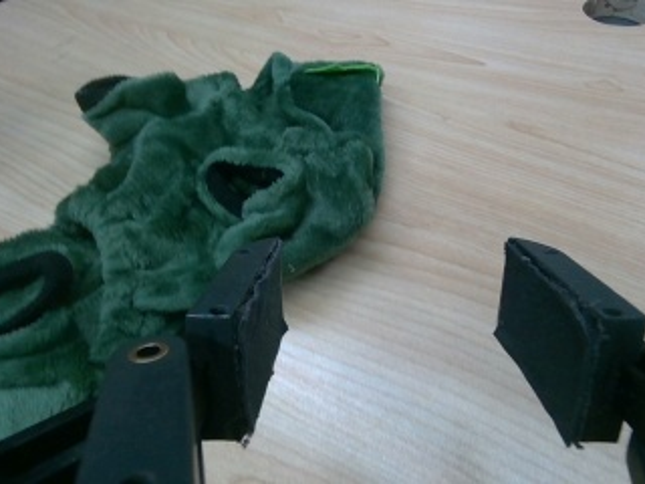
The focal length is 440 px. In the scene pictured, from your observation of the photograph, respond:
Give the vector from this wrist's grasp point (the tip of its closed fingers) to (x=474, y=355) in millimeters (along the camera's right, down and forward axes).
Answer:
(42, 38, 53)

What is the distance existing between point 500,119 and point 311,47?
0.16 m

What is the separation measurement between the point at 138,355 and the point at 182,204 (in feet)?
0.48

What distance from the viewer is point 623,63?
0.26 metres

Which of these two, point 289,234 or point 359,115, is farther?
point 359,115

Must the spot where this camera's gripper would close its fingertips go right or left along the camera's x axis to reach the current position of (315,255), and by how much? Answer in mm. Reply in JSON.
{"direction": "left", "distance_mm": 20}

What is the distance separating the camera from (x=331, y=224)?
0.593 ft

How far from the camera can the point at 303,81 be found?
25.0cm

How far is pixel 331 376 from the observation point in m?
0.17

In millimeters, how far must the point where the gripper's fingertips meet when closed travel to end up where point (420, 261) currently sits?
88

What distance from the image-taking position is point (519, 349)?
91 mm

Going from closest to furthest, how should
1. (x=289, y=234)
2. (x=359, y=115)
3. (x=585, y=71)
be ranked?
1. (x=289, y=234)
2. (x=359, y=115)
3. (x=585, y=71)

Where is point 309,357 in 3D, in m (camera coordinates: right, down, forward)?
(-0.005, 0.046, 0.176)

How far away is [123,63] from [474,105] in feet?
0.89

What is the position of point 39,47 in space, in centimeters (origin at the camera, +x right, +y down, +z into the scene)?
(-24.4, -16.8, 39.5)

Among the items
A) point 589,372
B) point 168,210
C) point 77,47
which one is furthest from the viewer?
point 77,47

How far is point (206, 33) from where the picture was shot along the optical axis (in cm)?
36.6

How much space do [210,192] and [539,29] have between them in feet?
0.85

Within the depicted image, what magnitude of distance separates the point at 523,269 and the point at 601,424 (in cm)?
3.1

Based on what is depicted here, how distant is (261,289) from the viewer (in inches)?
3.27

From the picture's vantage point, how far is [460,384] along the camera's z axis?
159 mm

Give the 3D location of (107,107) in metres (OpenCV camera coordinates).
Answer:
(-0.112, -0.070, 0.237)

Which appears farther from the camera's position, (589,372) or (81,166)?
(81,166)

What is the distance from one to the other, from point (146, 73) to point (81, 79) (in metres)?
0.05

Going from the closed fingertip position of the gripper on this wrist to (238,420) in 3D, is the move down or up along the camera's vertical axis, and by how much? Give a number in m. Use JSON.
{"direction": "down", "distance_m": 0.024}

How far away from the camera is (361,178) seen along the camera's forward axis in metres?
0.19

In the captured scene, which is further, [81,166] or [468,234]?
[81,166]
